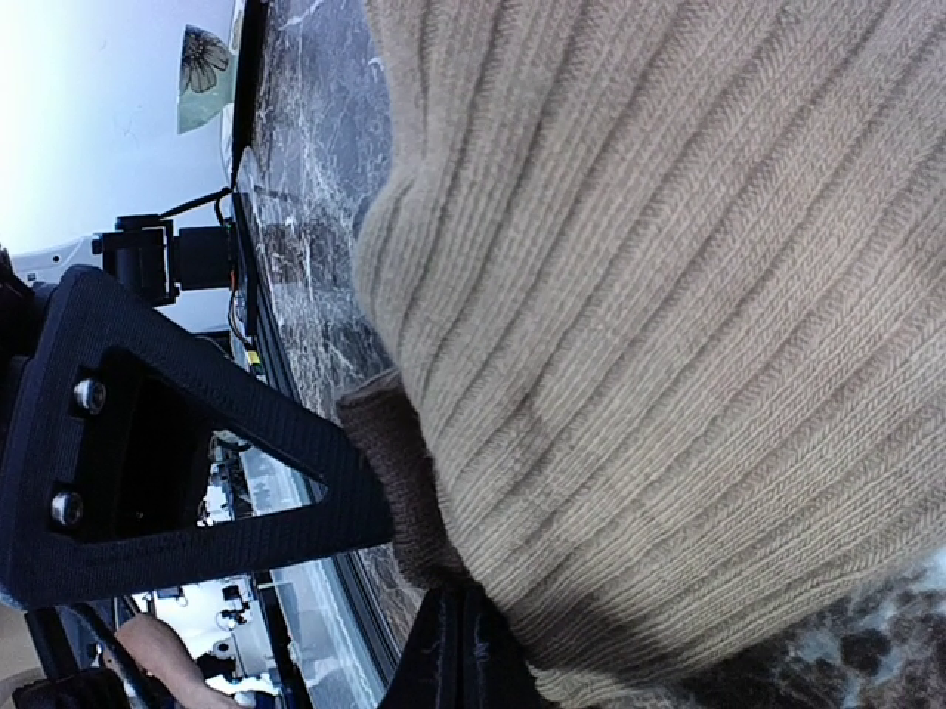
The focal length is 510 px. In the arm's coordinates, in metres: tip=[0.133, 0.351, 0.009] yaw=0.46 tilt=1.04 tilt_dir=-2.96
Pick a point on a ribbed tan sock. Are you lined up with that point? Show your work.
Ribbed tan sock: pixel (652, 273)
Where the gripper would land if lowered straight down: (462, 611)
Error right in the picture ≈ 0.037 m
Error up in the picture ≈ 0.068 m
Picture right, in the arm's axes = (cos(yaw), sin(yaw)) = (cos(0.46), sin(0.46)) = (0.896, 0.444)
Picture up, in the arm's axes = (-sin(yaw), cos(yaw)) = (-0.444, 0.896)
Move = error right · picture right + error up · picture up = 0.037 · (0.896, 0.444) + 0.068 · (-0.444, 0.896) = (0.003, 0.077) m
New position = tip + move = (0.133, 0.351) + (0.003, 0.077) = (0.136, 0.428) m
Length of the move = √(0.003² + 0.077²) = 0.077 m
Lined up (within 0.02 m)? 0.077 ≥ 0.02, so no
